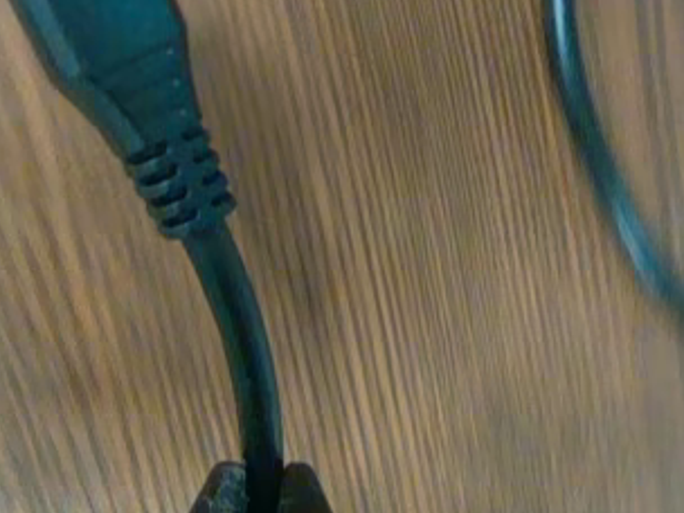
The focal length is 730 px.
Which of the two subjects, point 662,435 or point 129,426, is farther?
point 662,435

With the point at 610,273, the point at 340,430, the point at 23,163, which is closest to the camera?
the point at 23,163

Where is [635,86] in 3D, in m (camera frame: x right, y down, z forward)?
(0.055, -0.032, 0.143)

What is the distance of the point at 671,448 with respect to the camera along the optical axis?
0.152 metres

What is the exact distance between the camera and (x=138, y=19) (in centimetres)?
7.4

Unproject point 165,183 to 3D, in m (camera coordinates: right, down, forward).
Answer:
(-0.020, -0.008, 0.079)

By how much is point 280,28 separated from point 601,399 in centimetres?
9.1

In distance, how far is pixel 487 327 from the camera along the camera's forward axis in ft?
0.436

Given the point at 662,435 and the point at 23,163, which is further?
the point at 662,435

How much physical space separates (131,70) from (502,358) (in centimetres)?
8.7

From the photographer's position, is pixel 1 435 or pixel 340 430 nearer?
pixel 1 435

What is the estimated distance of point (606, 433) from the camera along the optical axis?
0.476 ft

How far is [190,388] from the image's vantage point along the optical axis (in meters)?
0.112

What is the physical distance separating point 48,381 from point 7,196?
0.027 meters

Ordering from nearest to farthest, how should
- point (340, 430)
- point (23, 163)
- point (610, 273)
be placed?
point (23, 163) → point (340, 430) → point (610, 273)

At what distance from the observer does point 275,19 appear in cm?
11.4

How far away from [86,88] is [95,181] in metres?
0.033

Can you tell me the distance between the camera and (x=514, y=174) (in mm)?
133

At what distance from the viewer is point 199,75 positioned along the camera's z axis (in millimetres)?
109

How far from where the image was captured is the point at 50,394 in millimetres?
103

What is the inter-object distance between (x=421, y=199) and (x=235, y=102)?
36 millimetres

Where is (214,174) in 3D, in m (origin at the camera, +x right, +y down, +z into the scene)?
(-0.015, -0.009, 0.082)

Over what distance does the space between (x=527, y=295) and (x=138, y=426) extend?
7.2 centimetres
